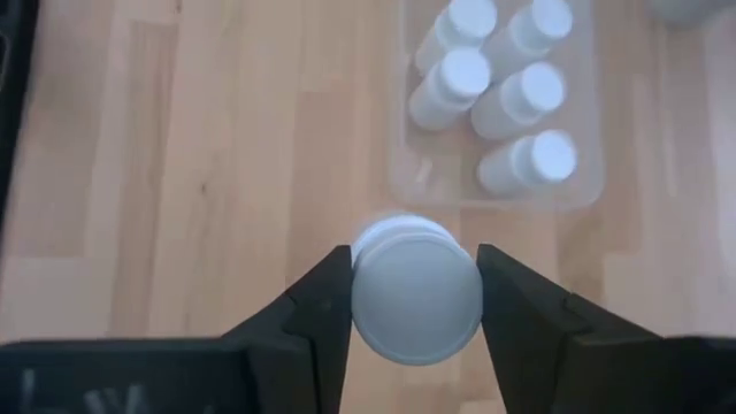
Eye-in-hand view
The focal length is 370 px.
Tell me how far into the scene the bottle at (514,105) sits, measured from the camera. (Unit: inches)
The depth of the bottle at (514,105) is 10.5 inches.
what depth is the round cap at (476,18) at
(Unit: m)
Looking through the camera, the round cap at (476,18) is about 0.256 metres away.
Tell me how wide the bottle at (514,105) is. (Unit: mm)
Side to side, the width of the bottle at (514,105) is about 38 millimetres.
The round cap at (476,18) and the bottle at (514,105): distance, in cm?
A string stretched from the round cap at (476,18) to the bottle at (514,105) would measure 6.5 centimetres.
